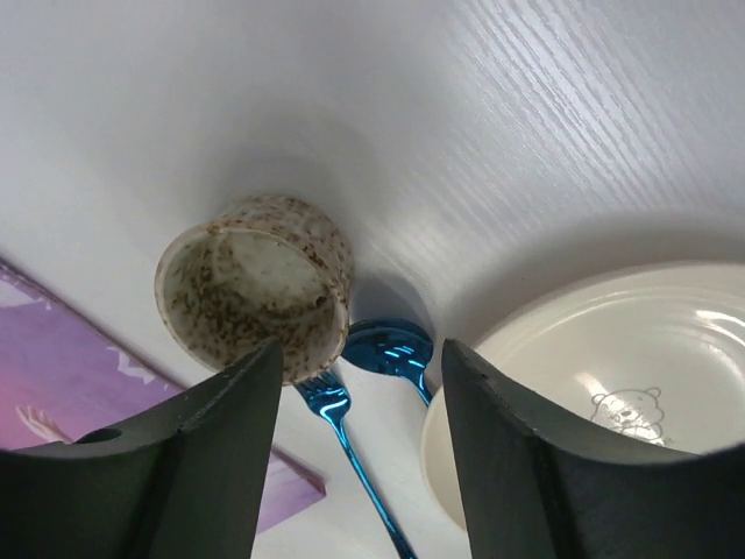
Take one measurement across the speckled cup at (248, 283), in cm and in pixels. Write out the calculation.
Physical size ≈ 6.7 cm
Opposite edges: (157, 267), (347, 301)
Size in the image = sqrt((347 - 157)^2 + (301 - 267)^2) = 193 px
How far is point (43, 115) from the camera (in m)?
0.174
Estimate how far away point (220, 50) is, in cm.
15.6
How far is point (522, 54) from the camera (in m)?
0.148
